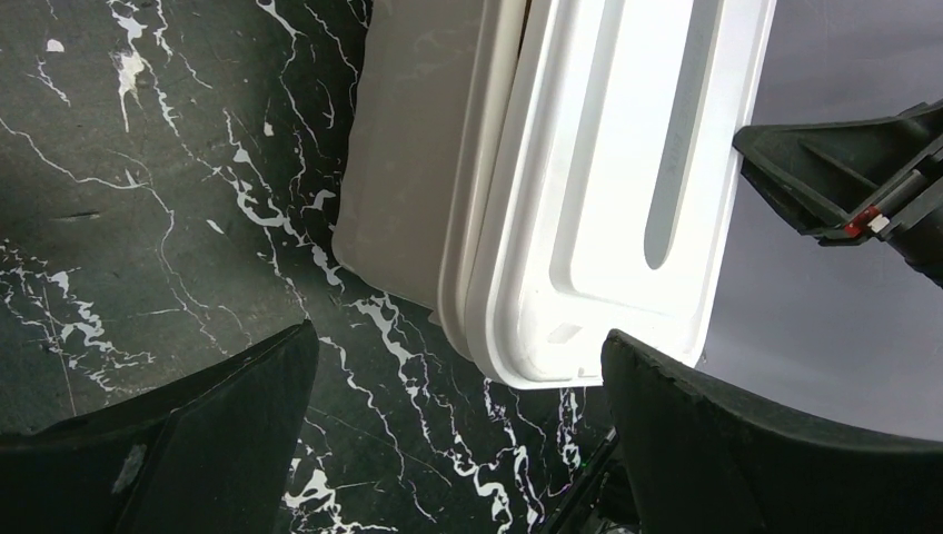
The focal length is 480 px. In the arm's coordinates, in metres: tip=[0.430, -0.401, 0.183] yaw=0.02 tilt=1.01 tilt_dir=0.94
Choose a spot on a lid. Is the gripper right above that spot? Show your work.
Lid: at (597, 245)
Going straight down, the gripper lands at: (255, 275)
Gap right in the image ≈ 0.077 m
Gap up in the image ≈ 0.022 m
Image right, in the arm's axes = (cos(yaw), sin(yaw)) = (cos(0.02), sin(0.02)) = (1.000, 0.020)
Image up, in the arm's axes = (-sin(yaw), cos(yaw)) = (-0.020, 1.000)
Move = gap right · image right + gap up · image up = 0.077 · (1.000, 0.020) + 0.022 · (-0.020, 1.000) = (0.077, 0.024) m
Goal = tip + move = (0.430, -0.401) + (0.077, 0.024) = (0.507, -0.377) m
Length of the move = √(0.077² + 0.024²) = 0.081 m
Lined up (within 0.02 m)? 0.081 ≥ 0.02, so no
